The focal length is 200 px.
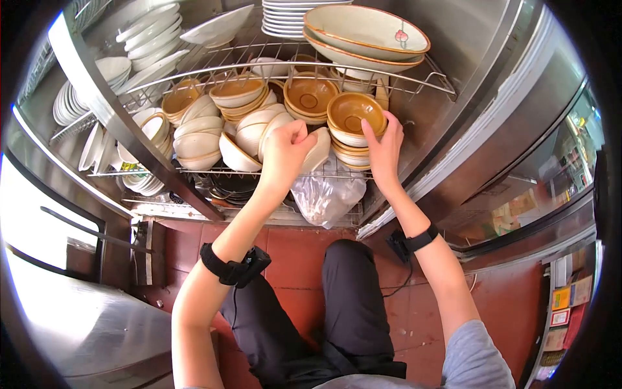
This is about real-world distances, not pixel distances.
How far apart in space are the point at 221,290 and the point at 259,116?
0.339 m

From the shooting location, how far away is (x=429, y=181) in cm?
27.7

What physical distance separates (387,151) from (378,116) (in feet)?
0.441

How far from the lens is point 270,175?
0.232 m

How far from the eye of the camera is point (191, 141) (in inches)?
14.84

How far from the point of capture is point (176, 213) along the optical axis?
755mm

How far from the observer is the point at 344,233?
0.777 m

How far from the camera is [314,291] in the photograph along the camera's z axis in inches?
28.19

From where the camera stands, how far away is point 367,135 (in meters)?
0.320

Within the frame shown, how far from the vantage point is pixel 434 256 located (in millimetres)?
259

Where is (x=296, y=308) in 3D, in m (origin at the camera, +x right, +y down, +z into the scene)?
(-0.036, 0.447, 0.699)

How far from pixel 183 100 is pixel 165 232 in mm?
642

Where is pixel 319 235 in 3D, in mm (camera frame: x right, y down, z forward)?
(55, 161, 793)

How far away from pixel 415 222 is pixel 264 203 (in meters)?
0.242

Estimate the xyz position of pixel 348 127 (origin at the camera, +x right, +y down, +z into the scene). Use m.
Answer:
(0.097, -0.153, 0.424)

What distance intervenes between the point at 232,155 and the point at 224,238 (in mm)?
231

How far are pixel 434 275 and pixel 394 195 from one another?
0.154m

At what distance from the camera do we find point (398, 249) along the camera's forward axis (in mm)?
323
